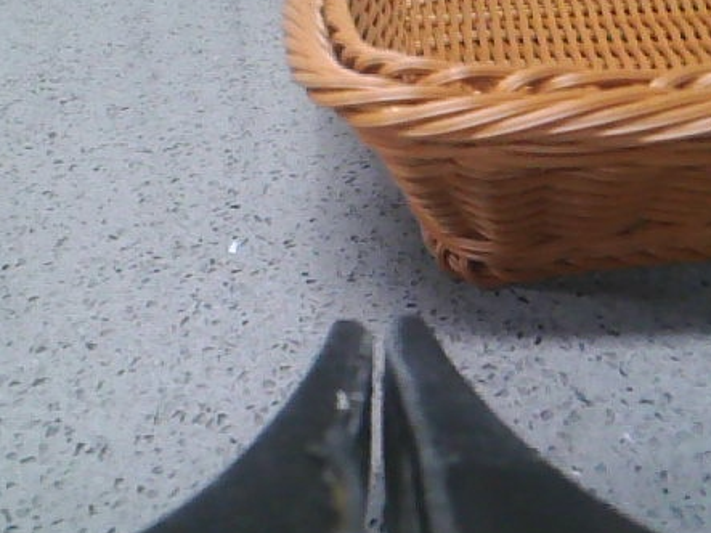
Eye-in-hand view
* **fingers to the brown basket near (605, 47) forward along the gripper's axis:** 19cm
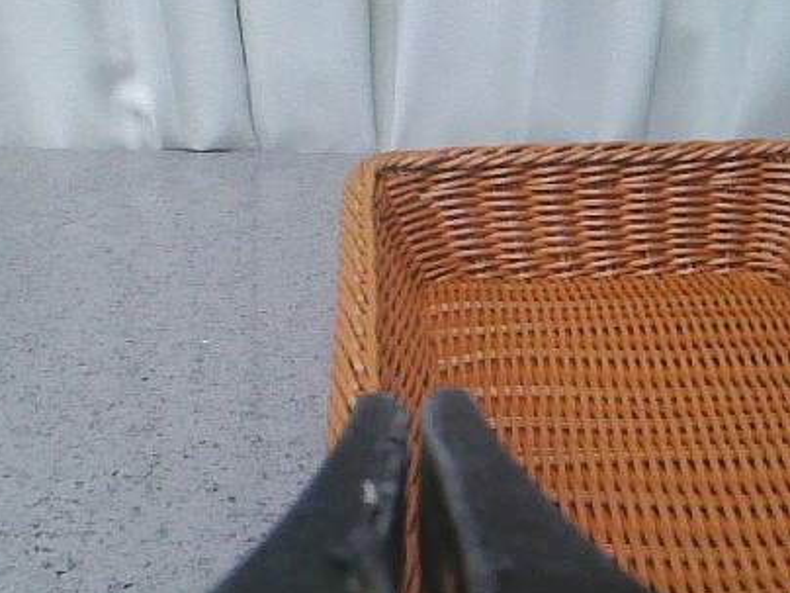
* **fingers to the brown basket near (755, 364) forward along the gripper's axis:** 25cm
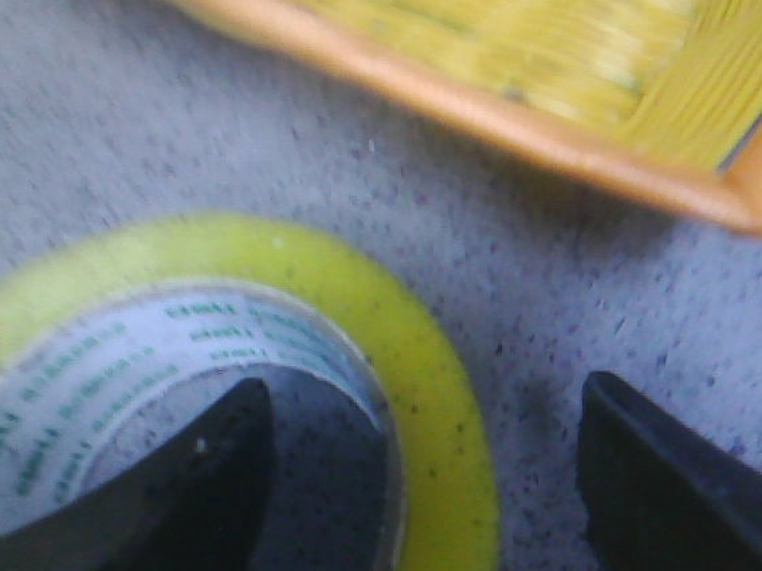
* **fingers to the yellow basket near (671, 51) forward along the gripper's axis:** 9cm
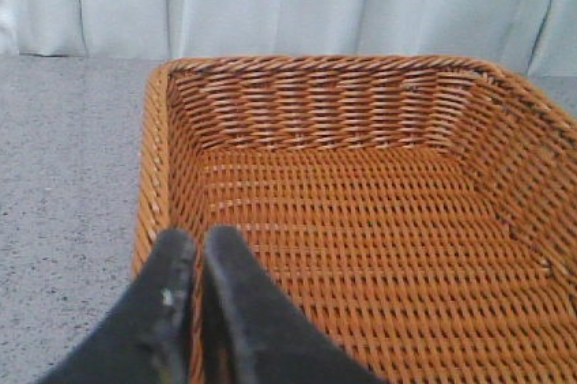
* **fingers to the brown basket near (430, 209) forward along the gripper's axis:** 26cm
